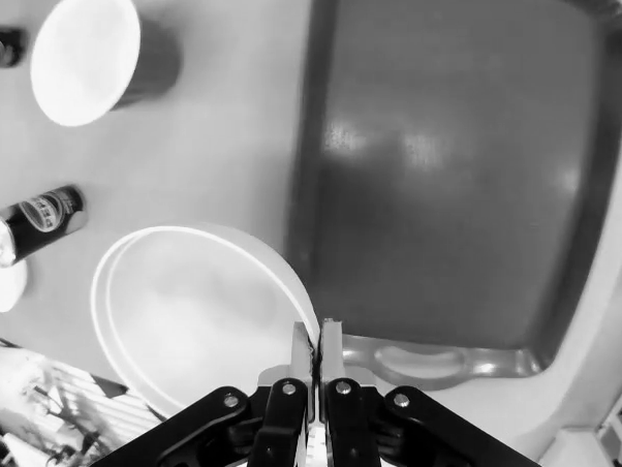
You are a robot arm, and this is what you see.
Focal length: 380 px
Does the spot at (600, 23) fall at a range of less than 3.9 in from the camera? no
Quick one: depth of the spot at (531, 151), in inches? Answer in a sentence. By my estimate, the spot at (531, 151) is 11.1 in from the camera.
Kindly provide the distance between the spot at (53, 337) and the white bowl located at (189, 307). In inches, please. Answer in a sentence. Going straight from the spot at (53, 337) to the white bowl located at (189, 307) covers 15.8 in.
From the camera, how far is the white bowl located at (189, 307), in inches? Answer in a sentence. The white bowl located at (189, 307) sits 7.0 in from the camera.
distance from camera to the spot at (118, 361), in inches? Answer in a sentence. By my estimate, the spot at (118, 361) is 6.7 in from the camera.
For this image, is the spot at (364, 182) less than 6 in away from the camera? no
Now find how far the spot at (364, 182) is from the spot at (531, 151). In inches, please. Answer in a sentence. The spot at (364, 182) lies at a distance from the spot at (531, 151) of about 6.0 in.
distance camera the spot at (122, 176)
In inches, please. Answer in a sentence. The spot at (122, 176) has a depth from the camera of 13.2 in.
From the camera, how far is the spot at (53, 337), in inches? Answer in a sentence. The depth at the spot at (53, 337) is 16.7 in.
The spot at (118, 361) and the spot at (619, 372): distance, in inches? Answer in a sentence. The real-world distance between the spot at (118, 361) and the spot at (619, 372) is approximately 84.7 in.
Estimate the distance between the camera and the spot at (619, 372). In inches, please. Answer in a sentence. The camera sees the spot at (619, 372) at a depth of 53.3 in.
